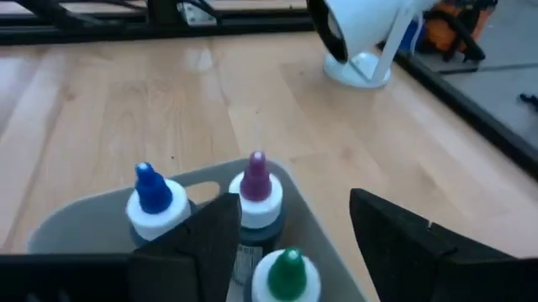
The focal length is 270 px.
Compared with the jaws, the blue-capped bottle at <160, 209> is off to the left.
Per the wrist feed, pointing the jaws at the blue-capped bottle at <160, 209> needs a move down.
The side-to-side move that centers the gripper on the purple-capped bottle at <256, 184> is 17 mm to the left.
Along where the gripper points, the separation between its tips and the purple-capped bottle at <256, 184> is 16 mm.
